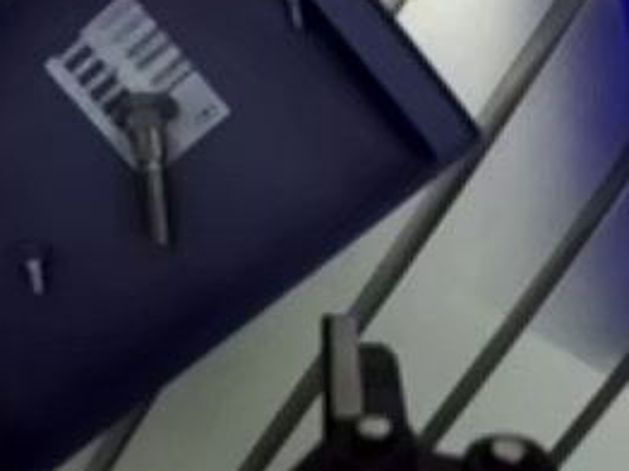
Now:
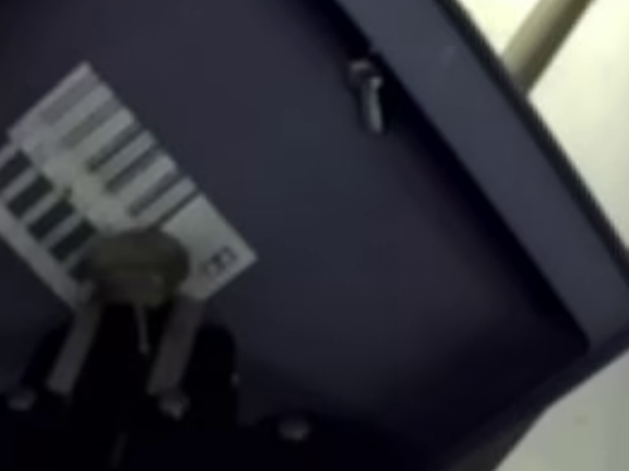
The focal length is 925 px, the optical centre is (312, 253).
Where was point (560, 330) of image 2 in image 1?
[416, 153]
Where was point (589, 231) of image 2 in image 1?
[427, 80]
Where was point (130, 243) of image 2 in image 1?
[146, 97]
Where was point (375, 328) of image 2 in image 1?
[307, 160]
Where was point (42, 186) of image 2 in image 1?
[98, 66]
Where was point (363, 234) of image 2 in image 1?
[296, 96]
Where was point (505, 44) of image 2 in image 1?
out of view
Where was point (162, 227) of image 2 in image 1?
[171, 92]
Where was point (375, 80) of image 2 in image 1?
out of view
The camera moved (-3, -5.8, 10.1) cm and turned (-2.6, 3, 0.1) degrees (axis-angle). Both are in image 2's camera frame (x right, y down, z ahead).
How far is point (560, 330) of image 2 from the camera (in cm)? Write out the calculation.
Match in image 1: (416, 153)
Lens distortion: too large to triangulate
Depth ≈ 17.7 cm
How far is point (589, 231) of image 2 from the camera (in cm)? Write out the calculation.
Match in image 1: (427, 80)
Lens distortion: too large to triangulate
Depth ≈ 15.7 cm
